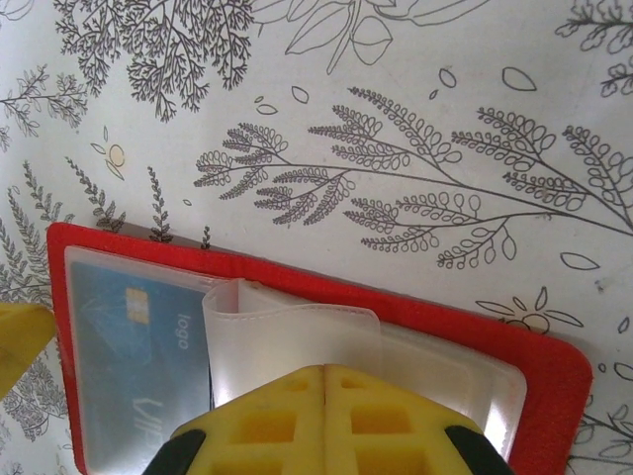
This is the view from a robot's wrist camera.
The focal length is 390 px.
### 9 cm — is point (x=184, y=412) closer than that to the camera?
Nope.

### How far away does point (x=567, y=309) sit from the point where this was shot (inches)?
The depth is 3.0 in.

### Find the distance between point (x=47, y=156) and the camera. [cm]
Approximately 14.6 cm.

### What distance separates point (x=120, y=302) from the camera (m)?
I'd estimate 0.122 m.

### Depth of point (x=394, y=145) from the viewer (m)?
I'd estimate 0.086 m.

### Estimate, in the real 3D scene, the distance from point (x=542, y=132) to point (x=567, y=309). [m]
Somewhere around 0.036 m.

